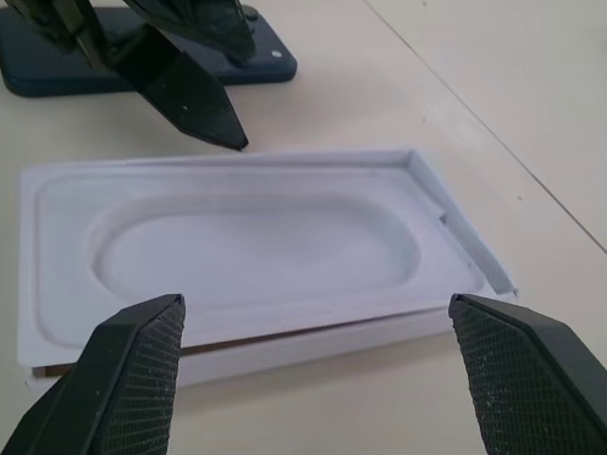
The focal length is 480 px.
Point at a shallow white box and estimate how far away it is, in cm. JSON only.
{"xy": [399, 247], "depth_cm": 20.7}
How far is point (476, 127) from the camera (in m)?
0.313
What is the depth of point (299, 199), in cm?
21.2
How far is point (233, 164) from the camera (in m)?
0.204
